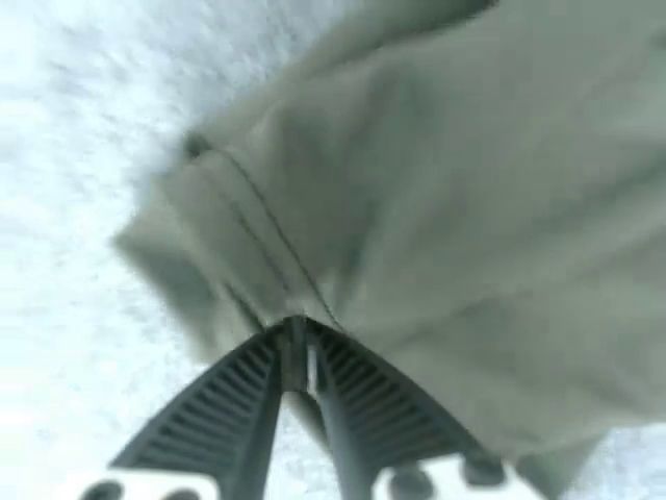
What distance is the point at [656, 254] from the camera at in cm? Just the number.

13.9

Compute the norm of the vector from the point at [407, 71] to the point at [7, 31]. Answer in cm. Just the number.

11.6

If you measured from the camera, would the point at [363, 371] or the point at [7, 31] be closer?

point at [363, 371]

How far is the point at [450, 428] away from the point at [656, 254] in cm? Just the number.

9.6

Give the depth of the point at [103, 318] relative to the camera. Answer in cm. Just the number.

16.5

